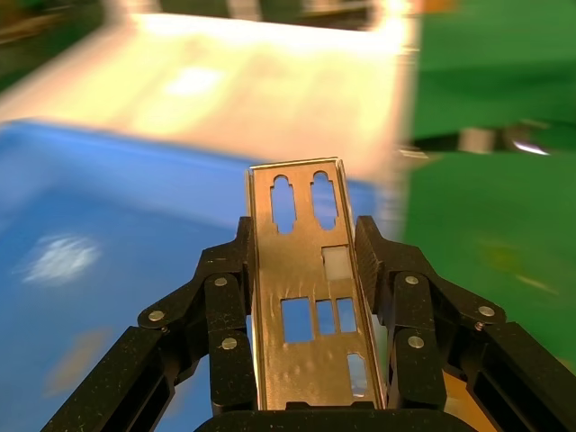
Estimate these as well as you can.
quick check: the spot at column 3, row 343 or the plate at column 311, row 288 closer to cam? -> plate at column 311, row 288
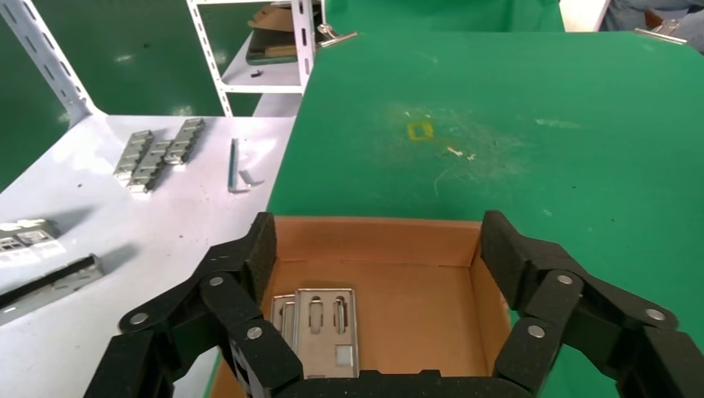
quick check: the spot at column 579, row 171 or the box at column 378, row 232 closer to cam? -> box at column 378, row 232
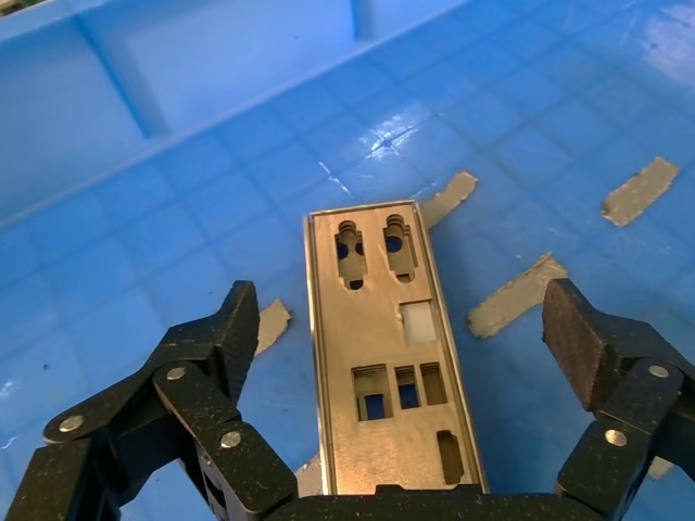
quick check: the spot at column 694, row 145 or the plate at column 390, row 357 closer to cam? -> plate at column 390, row 357
